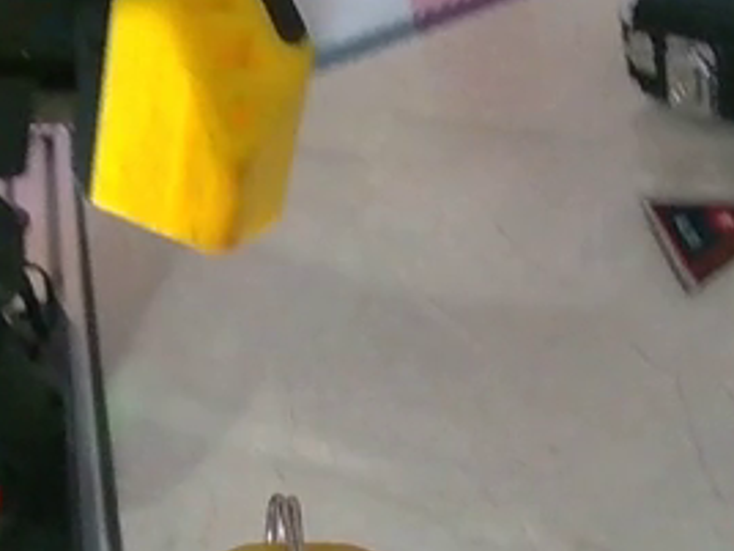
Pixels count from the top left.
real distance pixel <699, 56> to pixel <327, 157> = 8.6 in
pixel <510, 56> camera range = 26.9 in
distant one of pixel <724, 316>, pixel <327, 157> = pixel <327, 157>
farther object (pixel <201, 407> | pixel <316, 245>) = pixel <316, 245>
